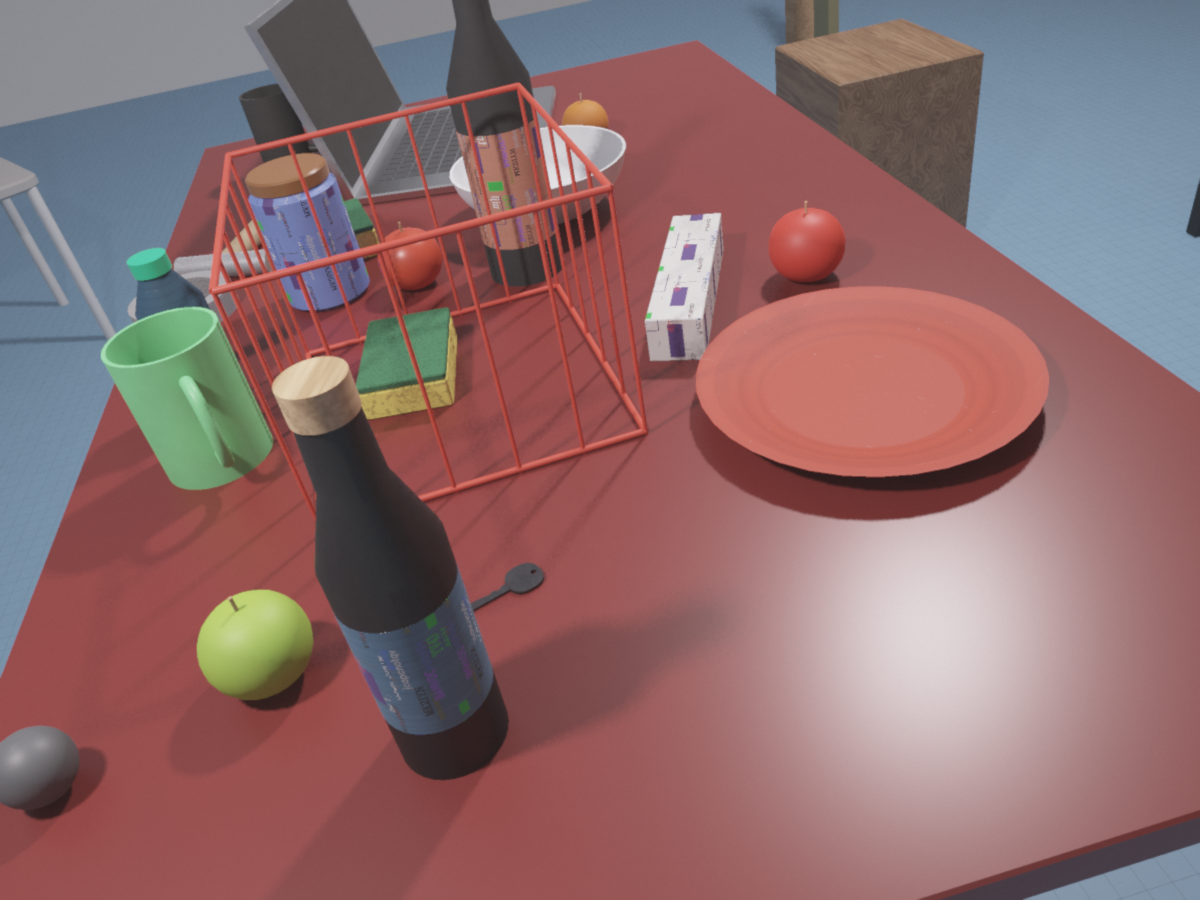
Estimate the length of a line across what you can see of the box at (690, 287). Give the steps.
Physical size ≈ 5.3 cm
Edge pixels: (655, 282), (716, 292)
Apparent size = √((716 - 655)² + (292 - 282)²) = 62 px
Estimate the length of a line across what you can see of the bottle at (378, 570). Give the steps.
Physical size ≈ 5.7 cm
Edge pixels: (326, 595), (447, 538)
Apparent size = √((447 - 326)² + (595 - 538)²) = 134 px
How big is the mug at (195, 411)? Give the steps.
Physical size ≈ 14.0 cm
Edge pixels: (149, 317), (230, 480)
Apparent size = √((230 - 149)² + (480 - 317)²) = 182 px
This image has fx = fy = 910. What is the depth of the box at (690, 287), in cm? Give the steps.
Distance from the camera = focal length × physical size / apparent size = 910 × 5.3 / 62 = 77.8 cm
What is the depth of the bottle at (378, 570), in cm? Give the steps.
Distance from the camera = focal length × physical size / apparent size = 910 × 5.7 / 134 = 38.7 cm
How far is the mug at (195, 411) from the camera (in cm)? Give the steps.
Distance from the camera = focal length × physical size / apparent size = 910 × 14.0 / 182 = 70.0 cm
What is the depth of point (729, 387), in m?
0.689
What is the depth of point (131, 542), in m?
0.670
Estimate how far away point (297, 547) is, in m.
0.637
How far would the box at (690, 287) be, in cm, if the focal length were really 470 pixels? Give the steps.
Distance from the camera = focal length × physical size / apparent size = 470 × 5.3 / 62 = 40.2 cm
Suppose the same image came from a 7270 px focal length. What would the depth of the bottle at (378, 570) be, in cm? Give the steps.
Distance from the camera = focal length × physical size / apparent size = 7270 × 5.7 / 134 = 309.2 cm
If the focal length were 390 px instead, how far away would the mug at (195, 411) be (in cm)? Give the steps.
Distance from the camera = focal length × physical size / apparent size = 390 × 14.0 / 182 = 30.0 cm
